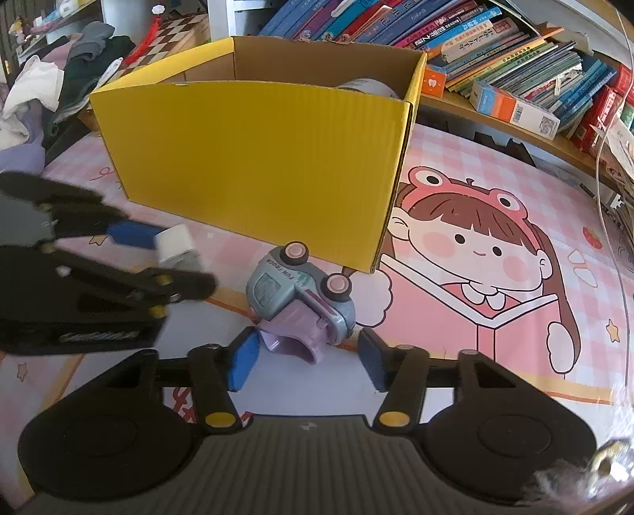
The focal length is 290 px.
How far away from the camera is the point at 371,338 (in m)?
0.115

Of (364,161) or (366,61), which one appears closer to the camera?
(364,161)

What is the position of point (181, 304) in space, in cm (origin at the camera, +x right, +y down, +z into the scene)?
(-8.2, 2.7, 18.1)

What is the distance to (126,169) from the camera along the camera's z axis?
0.213m

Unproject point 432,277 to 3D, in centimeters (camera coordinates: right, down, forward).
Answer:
(9.0, 1.0, 19.7)

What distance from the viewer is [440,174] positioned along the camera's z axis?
11.10 inches

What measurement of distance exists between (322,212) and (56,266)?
143mm

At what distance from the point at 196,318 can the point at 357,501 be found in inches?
6.27

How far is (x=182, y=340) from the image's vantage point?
165 mm

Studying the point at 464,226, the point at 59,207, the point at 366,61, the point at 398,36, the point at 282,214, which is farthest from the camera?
the point at 398,36

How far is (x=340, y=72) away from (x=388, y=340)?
28.3 cm

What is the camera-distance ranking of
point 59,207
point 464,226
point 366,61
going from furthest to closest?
point 366,61, point 464,226, point 59,207

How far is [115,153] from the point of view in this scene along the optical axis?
0.203 metres

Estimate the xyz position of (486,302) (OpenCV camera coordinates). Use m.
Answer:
(0.129, 0.028, 0.183)

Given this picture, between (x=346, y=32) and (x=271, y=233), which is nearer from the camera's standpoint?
(x=271, y=233)

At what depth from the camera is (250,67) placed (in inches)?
12.23

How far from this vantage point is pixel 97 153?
0.329m

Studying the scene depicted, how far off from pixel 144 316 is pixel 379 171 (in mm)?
126

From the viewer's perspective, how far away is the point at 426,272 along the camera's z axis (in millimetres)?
200

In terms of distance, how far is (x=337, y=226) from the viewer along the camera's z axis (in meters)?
0.174

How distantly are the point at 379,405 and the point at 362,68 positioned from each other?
0.314 meters

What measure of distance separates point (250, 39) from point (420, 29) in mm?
260

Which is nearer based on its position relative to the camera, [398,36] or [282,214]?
[282,214]
